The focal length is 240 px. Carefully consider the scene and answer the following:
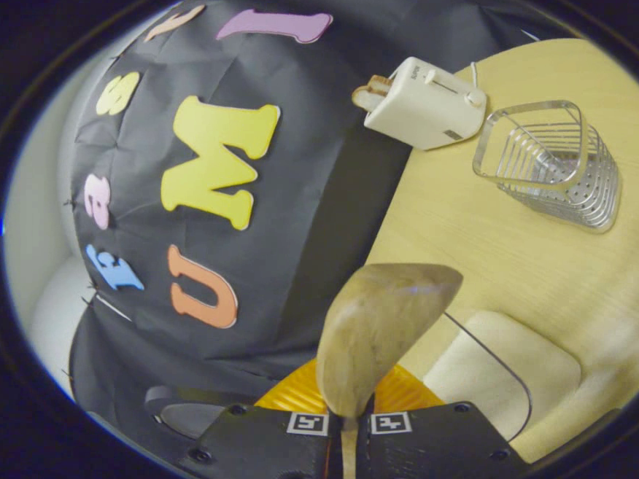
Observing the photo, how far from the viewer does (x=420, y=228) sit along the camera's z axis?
437 millimetres

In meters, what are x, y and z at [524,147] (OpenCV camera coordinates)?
(0.269, -0.156, 0.216)

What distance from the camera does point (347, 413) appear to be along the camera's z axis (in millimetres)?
69

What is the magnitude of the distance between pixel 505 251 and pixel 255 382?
1.11 metres

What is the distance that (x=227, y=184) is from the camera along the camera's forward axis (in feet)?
1.92

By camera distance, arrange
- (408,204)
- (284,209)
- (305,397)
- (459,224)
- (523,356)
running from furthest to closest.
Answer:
(284,209)
(408,204)
(459,224)
(523,356)
(305,397)

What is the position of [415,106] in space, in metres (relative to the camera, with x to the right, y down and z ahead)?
(0.137, -0.236, 0.295)

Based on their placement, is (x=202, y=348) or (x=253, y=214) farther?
(x=202, y=348)

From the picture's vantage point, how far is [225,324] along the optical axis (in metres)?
0.80

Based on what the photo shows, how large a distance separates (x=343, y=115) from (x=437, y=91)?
27.5cm

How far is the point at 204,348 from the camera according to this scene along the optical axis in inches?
33.80

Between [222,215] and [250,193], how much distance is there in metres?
0.11

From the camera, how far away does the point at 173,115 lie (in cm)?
48.8

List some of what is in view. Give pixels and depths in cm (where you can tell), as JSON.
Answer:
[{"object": "metal chopstick holder", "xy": [551, 162]}, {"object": "spoon bowl", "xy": [376, 329], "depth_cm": 6.7}, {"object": "white toaster", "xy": [424, 103], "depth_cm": 28.4}]

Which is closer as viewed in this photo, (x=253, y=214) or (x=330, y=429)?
(x=330, y=429)

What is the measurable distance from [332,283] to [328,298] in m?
0.07

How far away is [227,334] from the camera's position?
81.7cm

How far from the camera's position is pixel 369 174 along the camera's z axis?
572 mm
